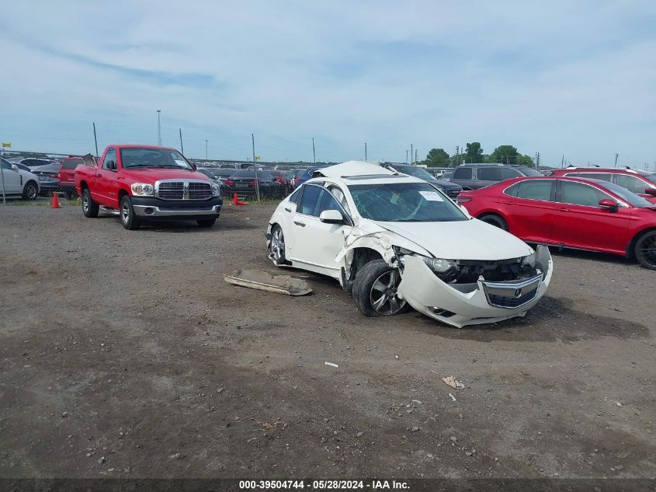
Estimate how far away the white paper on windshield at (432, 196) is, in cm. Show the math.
Edge pixels: (418, 192), (443, 200)
Real size ≈ 34.5 cm
Size in the image = √((443 − 418)² + (200 − 192)²) = 26 px
Focal length ≈ 600 px
Depth = focal length × real size ÷ size in the image = 600 × 34.5 ÷ 26 = 796.2 cm
